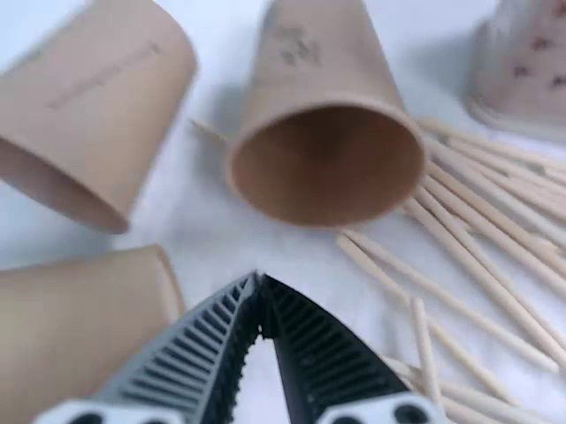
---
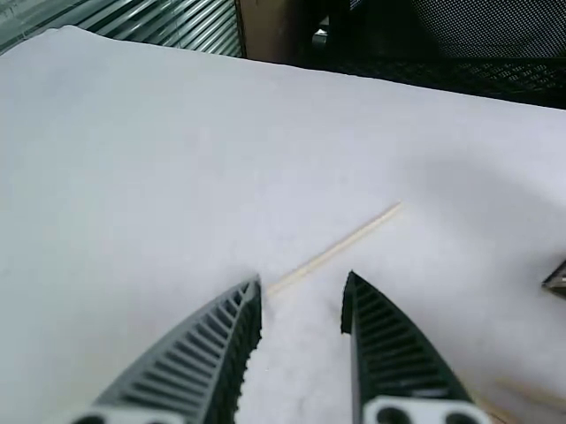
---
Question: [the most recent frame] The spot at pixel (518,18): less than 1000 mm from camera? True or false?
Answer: True

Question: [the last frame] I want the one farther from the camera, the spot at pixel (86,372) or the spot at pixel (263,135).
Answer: My answer is the spot at pixel (263,135).

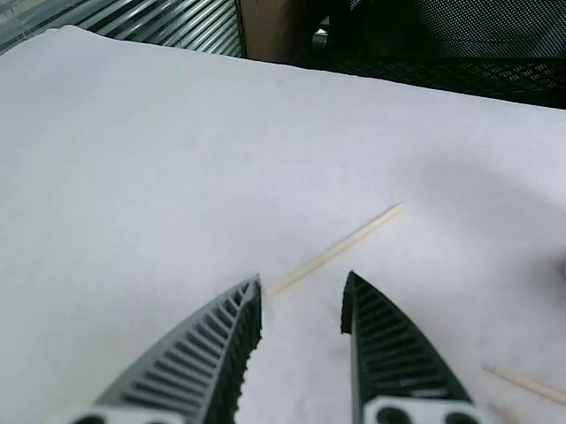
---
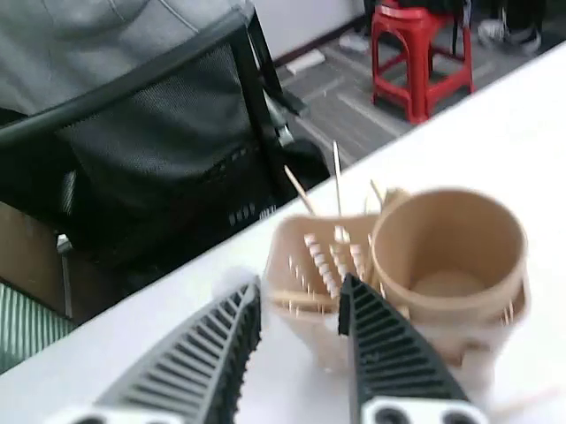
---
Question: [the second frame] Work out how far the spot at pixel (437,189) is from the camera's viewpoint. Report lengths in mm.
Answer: 292 mm, roughly.

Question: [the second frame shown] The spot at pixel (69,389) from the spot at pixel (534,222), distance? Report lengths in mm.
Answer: Around 298 mm, point to point.

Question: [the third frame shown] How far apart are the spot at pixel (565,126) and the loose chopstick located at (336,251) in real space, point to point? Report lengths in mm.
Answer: My estimate is 242 mm.

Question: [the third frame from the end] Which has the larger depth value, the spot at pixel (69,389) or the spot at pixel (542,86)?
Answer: The more distant is the spot at pixel (542,86).

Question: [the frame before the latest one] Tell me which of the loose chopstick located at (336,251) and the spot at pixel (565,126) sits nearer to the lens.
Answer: Looks like the loose chopstick located at (336,251).

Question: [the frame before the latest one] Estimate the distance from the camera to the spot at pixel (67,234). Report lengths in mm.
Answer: 265 mm, roughly.

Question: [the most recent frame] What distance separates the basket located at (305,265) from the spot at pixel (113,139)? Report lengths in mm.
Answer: 428 mm

